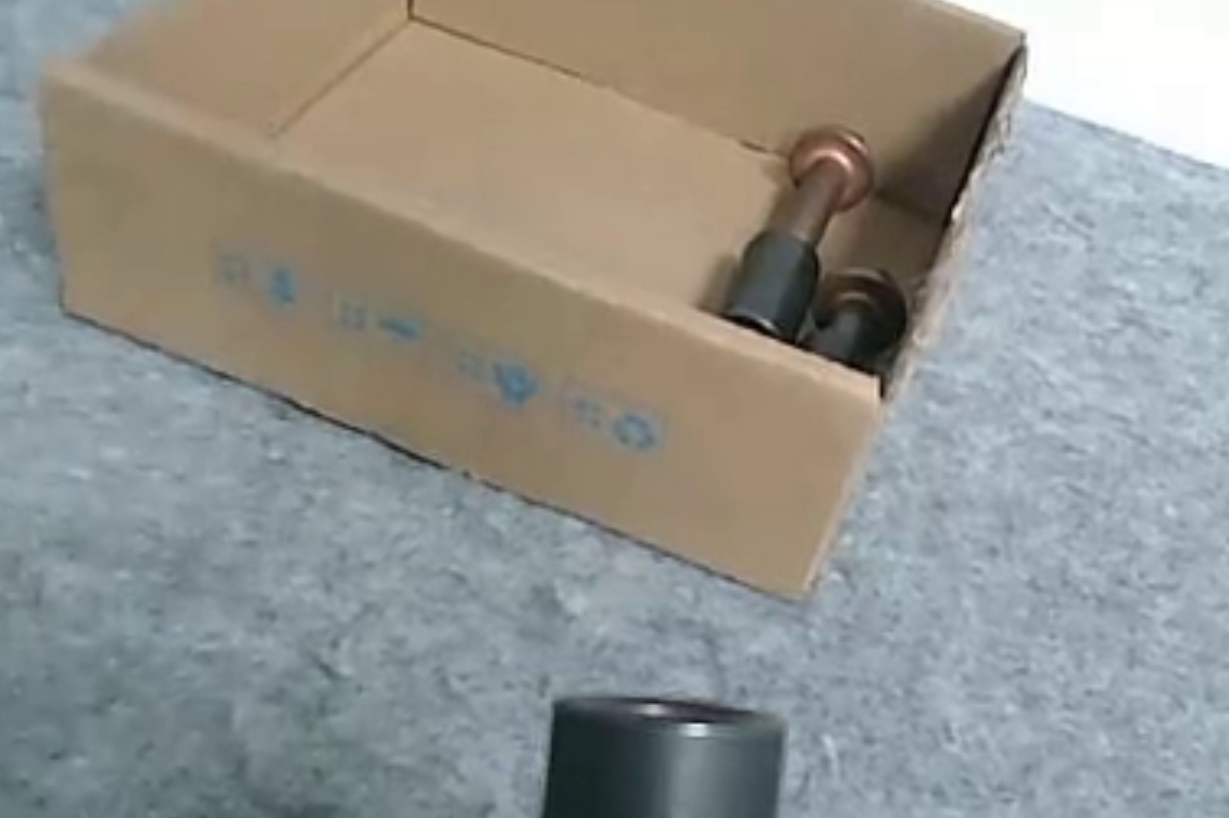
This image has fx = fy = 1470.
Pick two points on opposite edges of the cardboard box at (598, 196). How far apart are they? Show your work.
Real size ~ 15.5 cm
Edge pixels: (136, 18), (933, 325)
Size in the image = sqrt((933 - 136)**2 + (325 - 18)**2) = 854 px
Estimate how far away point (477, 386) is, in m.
0.26
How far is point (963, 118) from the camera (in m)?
0.35
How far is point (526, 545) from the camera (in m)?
0.27
